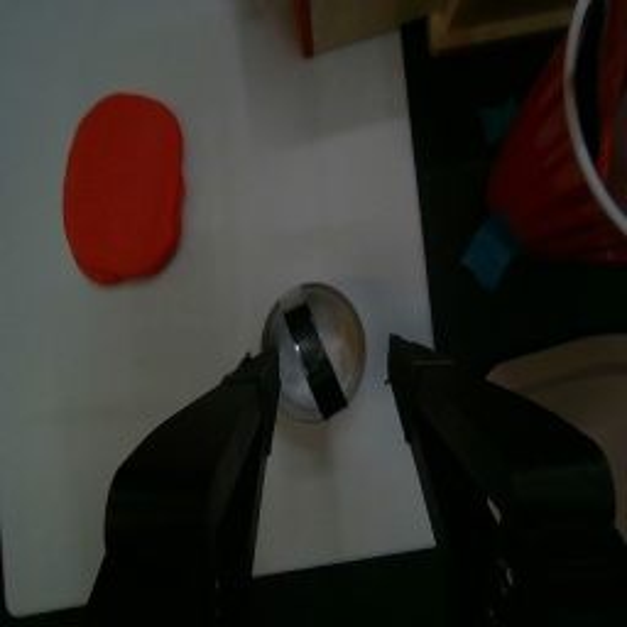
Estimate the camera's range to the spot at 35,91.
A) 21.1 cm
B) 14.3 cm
A) 21.1 cm

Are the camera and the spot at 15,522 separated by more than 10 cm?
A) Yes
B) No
A) Yes

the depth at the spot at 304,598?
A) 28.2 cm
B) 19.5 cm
B) 19.5 cm

